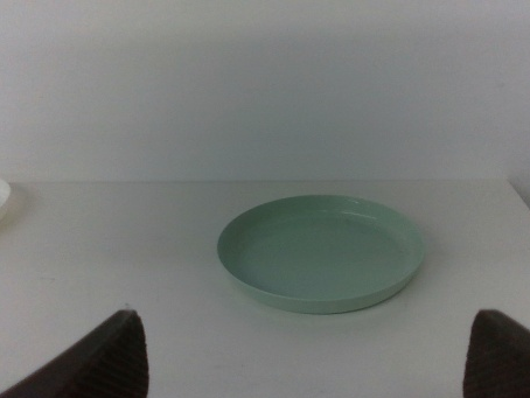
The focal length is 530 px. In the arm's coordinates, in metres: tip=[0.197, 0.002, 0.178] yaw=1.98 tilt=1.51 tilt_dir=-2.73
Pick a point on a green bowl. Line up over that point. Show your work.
Green bowl: pixel (321, 252)
Going straight down, the gripper lands: below the image
Gap right in the image ~ 0.025 m
Gap up in the image ~ 0.342 m
Image right, in the arm's axes = (cos(yaw), sin(yaw)) = (cos(1.98), sin(1.98)) = (-0.398, 0.917)
Image up, in the arm's axes = (-sin(yaw), cos(yaw)) = (-0.917, -0.398)
Move = gap right * image right + gap up * image up = 0.025 * (-0.398, 0.917) + 0.342 * (-0.917, -0.398) = (-0.324, -0.113) m
New position = tip + move = (0.197, 0.002) + (-0.324, -0.113) = (-0.127, -0.111) m
Distance to move = sqrt((-0.324)**2 + (-0.113)**2) = 0.343 m
Lined up before the move (within 0.02 m)? 0.343 >= 0.02, so no
